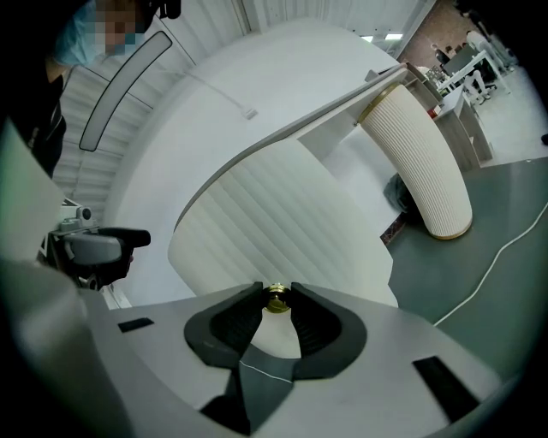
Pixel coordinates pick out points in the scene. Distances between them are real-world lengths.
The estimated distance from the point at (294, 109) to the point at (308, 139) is 722 millimetres.
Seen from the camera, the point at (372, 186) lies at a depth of 730 millimetres.
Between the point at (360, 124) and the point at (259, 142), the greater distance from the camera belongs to the point at (360, 124).
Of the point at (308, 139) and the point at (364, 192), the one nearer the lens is the point at (308, 139).
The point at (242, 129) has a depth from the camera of 790 millimetres.
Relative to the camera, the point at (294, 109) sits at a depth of 737 millimetres.
